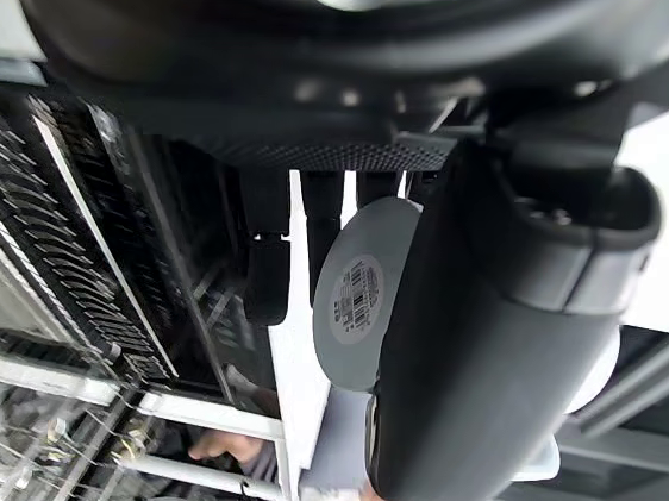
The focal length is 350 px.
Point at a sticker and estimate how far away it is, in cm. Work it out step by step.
Pixel: (358, 290)
Endpoints: (345, 344), (367, 255)
Size in pixels = sqrt((367 - 345)**2 + (344 - 255)**2) = 92 px
True size ~ 2.8 cm
Depth = focal length * true size / size in pixels = 350 * 2.8 / 92 = 10.7 cm
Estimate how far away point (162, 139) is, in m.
0.284
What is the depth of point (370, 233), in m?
0.109
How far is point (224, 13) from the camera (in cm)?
3.7
